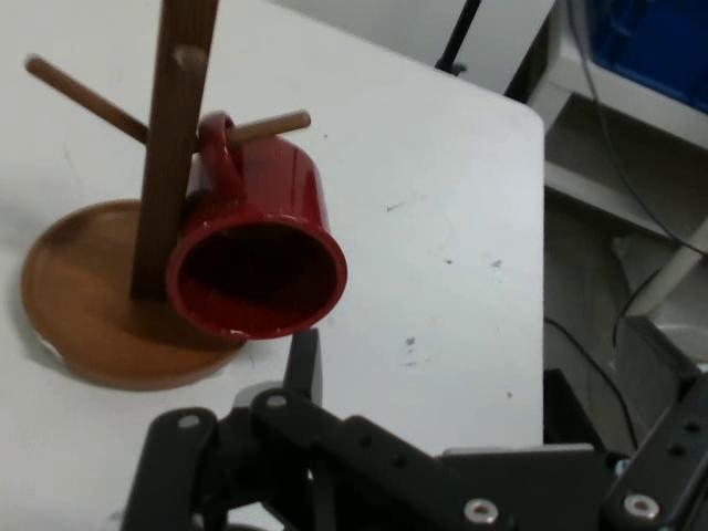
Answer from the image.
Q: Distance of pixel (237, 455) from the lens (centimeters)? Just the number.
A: 13
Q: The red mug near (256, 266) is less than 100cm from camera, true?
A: yes
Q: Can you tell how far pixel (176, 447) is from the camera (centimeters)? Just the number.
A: 12
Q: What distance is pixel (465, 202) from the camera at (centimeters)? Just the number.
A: 63
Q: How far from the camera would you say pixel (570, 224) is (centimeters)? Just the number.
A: 164
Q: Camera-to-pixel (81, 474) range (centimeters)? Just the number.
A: 36
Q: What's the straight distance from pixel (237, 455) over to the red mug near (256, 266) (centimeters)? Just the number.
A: 31
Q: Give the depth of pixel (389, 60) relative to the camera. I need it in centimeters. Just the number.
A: 76
